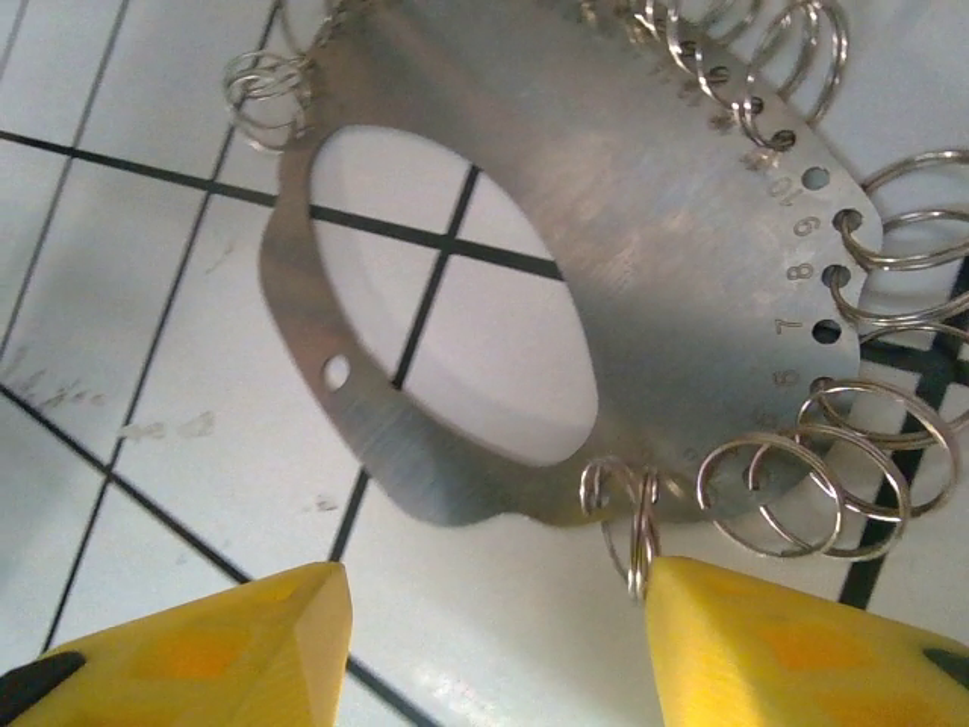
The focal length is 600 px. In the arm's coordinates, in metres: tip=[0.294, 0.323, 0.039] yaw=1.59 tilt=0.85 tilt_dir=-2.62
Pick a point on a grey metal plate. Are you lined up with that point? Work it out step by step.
Grey metal plate: pixel (691, 249)
Where the gripper would land if lowered straight down: (565, 576)
Error right in the image ≈ 0.030 m
Error up in the image ≈ 0.060 m
Image right, in the arm's axes = (cos(yaw), sin(yaw)) = (cos(1.59), sin(1.59)) = (-0.019, 1.000)
Image up, in the arm's axes = (-sin(yaw), cos(yaw)) = (-1.000, -0.019)
Move = error right × image right + error up × image up = 0.030 × (-0.019, 1.000) + 0.060 × (-1.000, -0.019) = (-0.061, 0.029) m
Target = tip + move = (0.294, 0.323) + (-0.061, 0.029) = (0.233, 0.352) m
Length of the move = √((-0.061)² + 0.029²) = 0.068 m
Lined up (within 0.02 m)? 0.068 ≥ 0.02, so no
